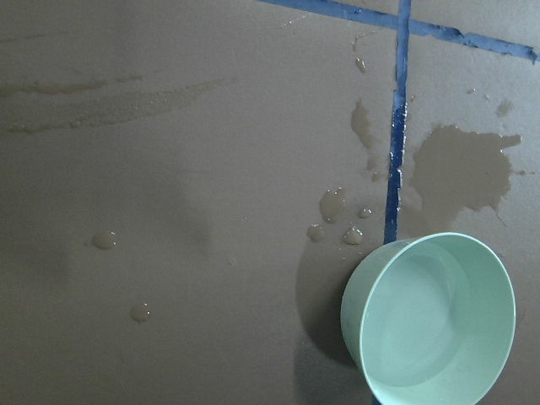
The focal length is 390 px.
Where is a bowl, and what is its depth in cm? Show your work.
Position in the image: (428, 303)
Edges: (341, 318), (515, 318)
Size in the image = 515 − 341 = 174 px
True size ≈ 11.7 cm
Depth = focal length × true size / size in the image = 390 × 11.7 / 174 = 26.2 cm
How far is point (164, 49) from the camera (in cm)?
22.6
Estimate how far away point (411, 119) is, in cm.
28.1
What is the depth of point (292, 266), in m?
0.26
